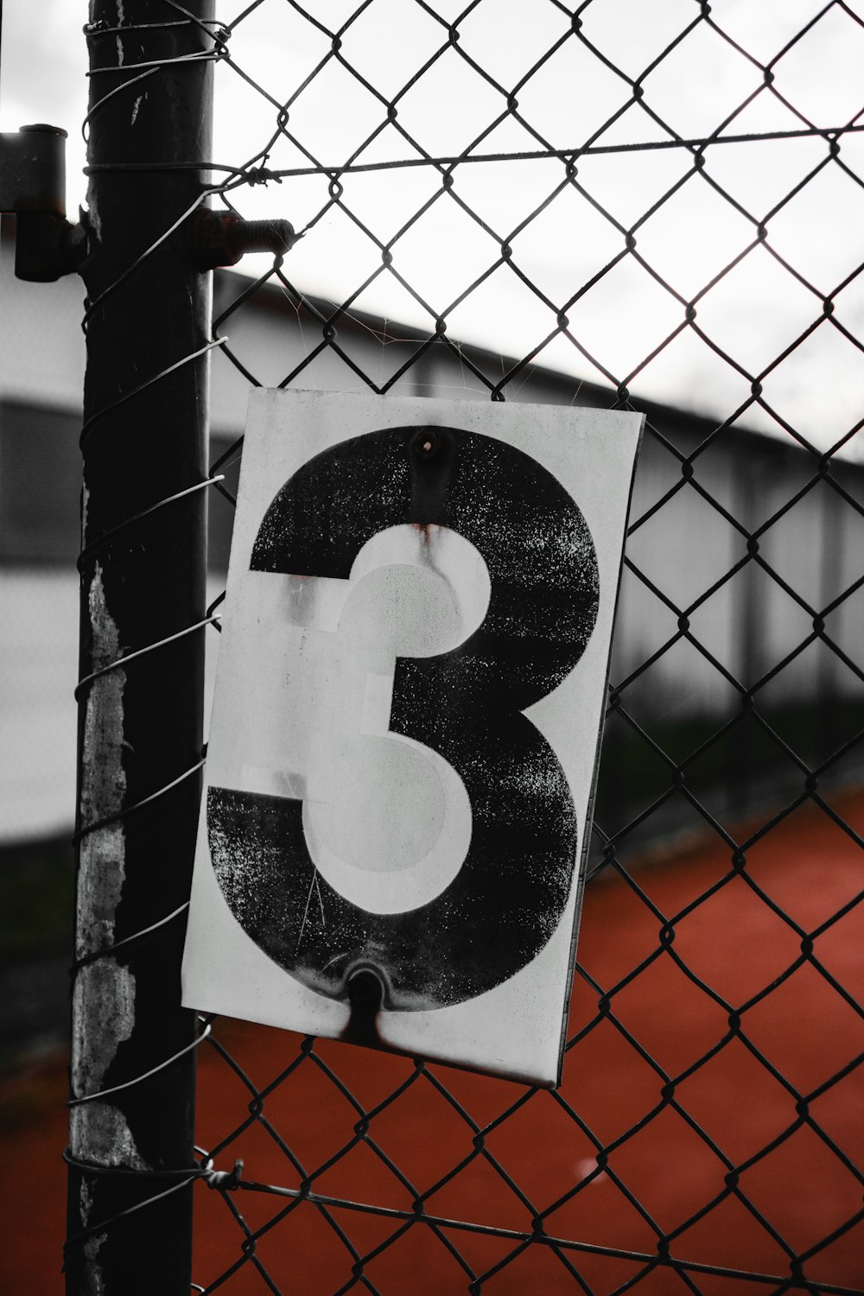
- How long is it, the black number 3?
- Around 11.4 inches
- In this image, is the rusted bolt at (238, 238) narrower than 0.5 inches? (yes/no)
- No
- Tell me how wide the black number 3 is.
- Around 7.3 inches
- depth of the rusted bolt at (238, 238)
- Around 30.0 inches
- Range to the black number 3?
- Around 29.2 inches
